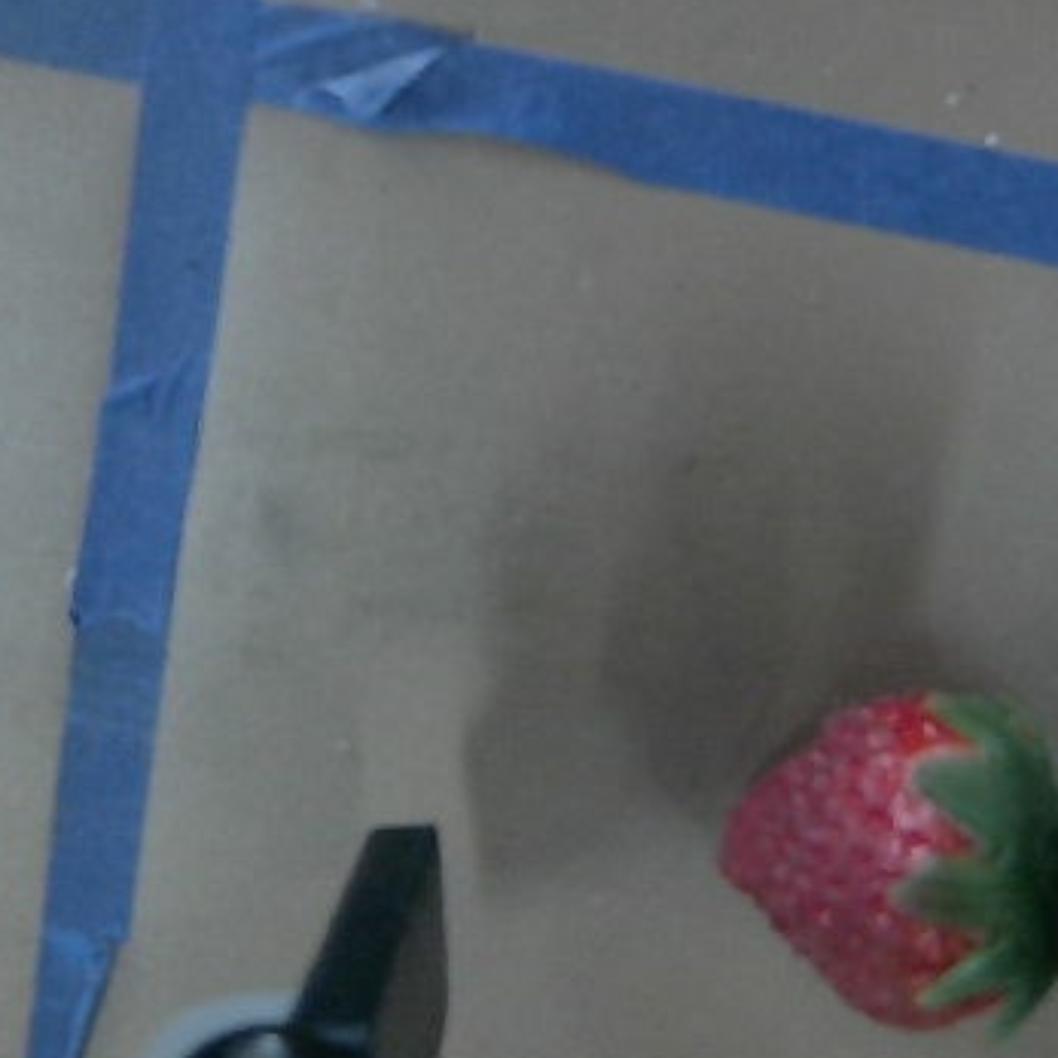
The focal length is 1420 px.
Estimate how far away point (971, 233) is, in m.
0.140
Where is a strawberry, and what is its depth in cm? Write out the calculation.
Position in the image: (904, 846)
Endpoints: (815, 738), (1054, 978)
Size in pixels = √((1054 − 815)² + (978 − 738)²) = 339 px
Real size ≈ 3.1 cm
Distance = focal length × real size / size in pixels = 1420 × 3.1 / 339 = 13.0 cm
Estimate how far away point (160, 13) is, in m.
0.135
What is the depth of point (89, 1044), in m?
0.168
